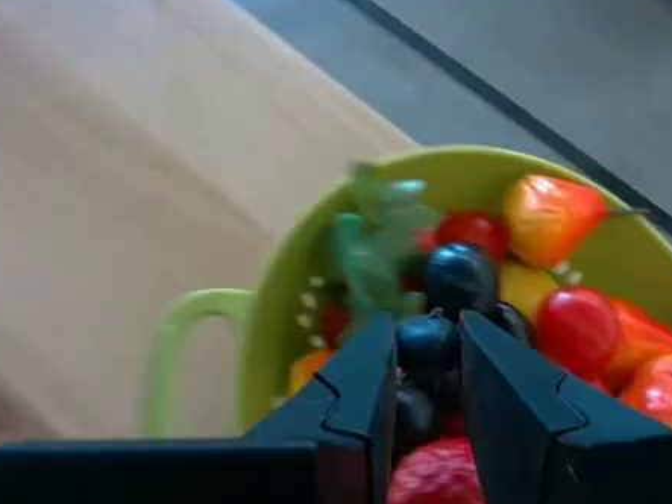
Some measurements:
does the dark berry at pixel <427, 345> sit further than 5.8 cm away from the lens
yep

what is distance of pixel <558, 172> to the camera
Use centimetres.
16.4

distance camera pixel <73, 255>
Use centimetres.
20.9

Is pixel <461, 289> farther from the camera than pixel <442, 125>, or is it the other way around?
pixel <442, 125>

